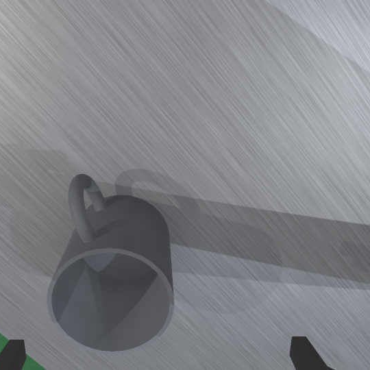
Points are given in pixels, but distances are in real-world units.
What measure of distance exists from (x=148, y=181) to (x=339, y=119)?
0.159 m

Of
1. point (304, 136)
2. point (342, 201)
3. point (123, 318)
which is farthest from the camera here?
point (342, 201)

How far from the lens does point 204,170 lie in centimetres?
31.8

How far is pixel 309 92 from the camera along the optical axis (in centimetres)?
30.2

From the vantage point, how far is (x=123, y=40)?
0.917ft

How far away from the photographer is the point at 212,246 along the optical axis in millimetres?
342

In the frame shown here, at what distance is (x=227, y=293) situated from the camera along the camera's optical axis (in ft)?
1.180

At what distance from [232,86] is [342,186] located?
12.7 centimetres

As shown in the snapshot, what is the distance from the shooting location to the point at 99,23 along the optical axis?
274mm

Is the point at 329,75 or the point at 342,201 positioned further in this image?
the point at 342,201

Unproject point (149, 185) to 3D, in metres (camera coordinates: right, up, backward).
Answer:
(-0.029, 0.000, -0.319)

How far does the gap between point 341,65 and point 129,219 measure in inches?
7.73

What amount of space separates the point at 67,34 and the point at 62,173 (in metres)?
0.107

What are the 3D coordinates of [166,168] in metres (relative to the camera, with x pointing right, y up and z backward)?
(-0.015, 0.014, -0.315)

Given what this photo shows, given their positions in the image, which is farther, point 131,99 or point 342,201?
point 342,201

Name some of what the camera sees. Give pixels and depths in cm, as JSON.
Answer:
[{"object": "mug", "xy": [112, 283], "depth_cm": 33.3}]

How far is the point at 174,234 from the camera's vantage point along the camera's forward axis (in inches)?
13.21

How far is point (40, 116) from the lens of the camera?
293mm
